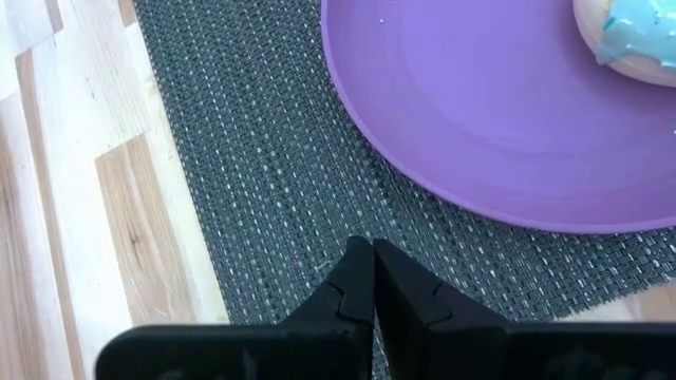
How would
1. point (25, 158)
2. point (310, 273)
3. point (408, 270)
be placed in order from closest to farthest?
point (408, 270)
point (310, 273)
point (25, 158)

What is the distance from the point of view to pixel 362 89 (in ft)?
0.503

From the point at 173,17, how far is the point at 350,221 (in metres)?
0.167

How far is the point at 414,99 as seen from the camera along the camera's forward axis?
15.6 cm

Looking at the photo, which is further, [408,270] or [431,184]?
[431,184]

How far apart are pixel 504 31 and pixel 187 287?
7.87 inches

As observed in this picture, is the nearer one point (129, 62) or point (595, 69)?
point (595, 69)

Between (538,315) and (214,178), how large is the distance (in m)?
0.166

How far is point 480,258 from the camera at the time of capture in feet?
0.484

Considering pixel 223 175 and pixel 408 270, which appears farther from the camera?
pixel 223 175

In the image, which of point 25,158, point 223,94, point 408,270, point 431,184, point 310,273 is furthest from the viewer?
point 25,158

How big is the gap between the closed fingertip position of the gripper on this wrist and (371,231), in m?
0.052

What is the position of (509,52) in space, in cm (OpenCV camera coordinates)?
(7.6, -6.3, 15.3)

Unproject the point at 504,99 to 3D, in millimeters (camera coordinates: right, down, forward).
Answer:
(72, -41, 150)

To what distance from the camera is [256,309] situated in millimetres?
169

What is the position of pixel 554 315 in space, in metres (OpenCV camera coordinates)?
(0.086, 0.050, 0.138)

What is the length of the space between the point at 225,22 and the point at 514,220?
18.5 centimetres

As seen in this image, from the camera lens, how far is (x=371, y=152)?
0.546ft

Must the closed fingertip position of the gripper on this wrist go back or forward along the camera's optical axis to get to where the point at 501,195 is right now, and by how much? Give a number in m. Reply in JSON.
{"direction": "forward", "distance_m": 0.024}

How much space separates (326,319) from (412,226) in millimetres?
104

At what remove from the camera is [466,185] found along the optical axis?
136 mm

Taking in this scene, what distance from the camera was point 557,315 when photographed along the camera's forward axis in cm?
13.8

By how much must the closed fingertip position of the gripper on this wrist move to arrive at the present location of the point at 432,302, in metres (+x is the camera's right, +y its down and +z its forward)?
(0.007, 0.002, -0.044)

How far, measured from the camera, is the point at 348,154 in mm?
169

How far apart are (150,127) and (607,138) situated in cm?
22.9

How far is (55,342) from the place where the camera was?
19.3 cm

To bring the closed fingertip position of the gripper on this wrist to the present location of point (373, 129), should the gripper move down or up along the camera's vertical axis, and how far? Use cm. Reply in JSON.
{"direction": "up", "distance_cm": 4.5}
